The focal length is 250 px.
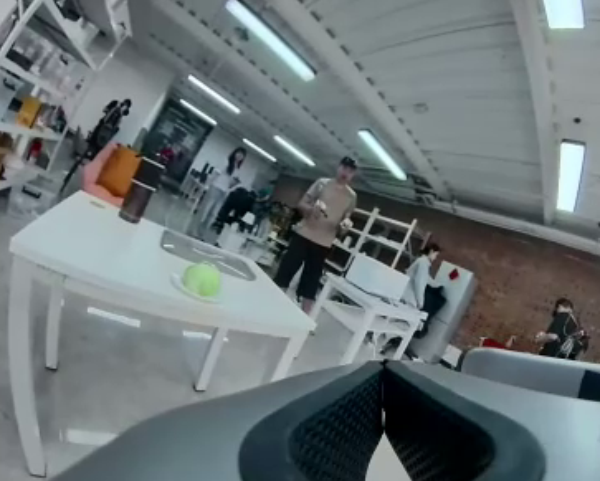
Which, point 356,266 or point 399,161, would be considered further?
point 399,161

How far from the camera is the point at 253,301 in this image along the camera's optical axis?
2.606 ft

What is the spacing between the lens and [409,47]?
1776 millimetres

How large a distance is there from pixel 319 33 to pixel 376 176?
3.078 m

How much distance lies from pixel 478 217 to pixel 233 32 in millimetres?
4681

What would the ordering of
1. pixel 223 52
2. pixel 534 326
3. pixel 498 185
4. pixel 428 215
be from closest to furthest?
pixel 534 326
pixel 498 185
pixel 223 52
pixel 428 215

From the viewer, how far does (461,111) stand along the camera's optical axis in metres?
2.094

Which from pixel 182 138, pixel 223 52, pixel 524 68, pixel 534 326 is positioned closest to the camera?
pixel 524 68

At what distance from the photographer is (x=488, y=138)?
2156 mm

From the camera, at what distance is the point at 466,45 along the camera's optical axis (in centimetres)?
136.7

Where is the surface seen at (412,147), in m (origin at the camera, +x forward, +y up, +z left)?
(3.245, 1.379, -1.575)

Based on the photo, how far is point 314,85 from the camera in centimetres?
335.3

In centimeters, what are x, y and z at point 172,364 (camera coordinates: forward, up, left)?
(140.0, -70.2, 77.0)

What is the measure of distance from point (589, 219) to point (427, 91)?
2.827m

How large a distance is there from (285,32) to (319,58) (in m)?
0.527

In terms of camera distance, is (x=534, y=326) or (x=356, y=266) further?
(x=534, y=326)

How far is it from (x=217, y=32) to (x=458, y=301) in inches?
207.88

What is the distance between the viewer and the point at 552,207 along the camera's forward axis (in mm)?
2066

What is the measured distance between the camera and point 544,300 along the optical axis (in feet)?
7.621

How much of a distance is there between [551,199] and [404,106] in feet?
7.153

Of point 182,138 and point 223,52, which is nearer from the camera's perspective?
point 223,52

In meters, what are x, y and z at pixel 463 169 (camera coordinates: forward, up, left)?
(3.081, 1.090, -2.372)

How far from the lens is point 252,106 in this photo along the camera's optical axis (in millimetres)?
5423
